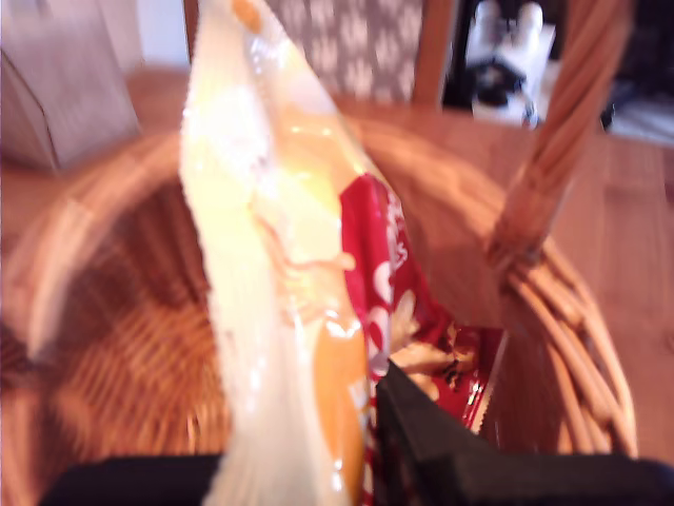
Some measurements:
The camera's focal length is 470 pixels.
(1) Camera-to-spot at pixel (417,192) range in mm?
Solution: 210 mm.
(2) Estimate, in the real 3D scene, the distance from the spot at pixel (618,305) to the spot at pixel (43,156). Answer in mm.
Solution: 461 mm.
(3) Camera-to-spot at pixel (618,305) range in mm?
Solution: 299 mm.
(4) Depth of the spot at pixel (251,150) from the viewer in mm?
Solution: 93 mm.
(5) I'd like to know which is nearer the camera: the spot at pixel (74,194) or the spot at pixel (633,53).
Solution: The spot at pixel (74,194).
(6) how much farther is the spot at pixel (43,156) compared to the spot at pixel (636,435)
Answer in mm.
Solution: 180 mm.
(7) How long would a straight line from the spot at pixel (251,150) to the spot at pixel (633,53) be in mm?
Solution: 2671 mm.
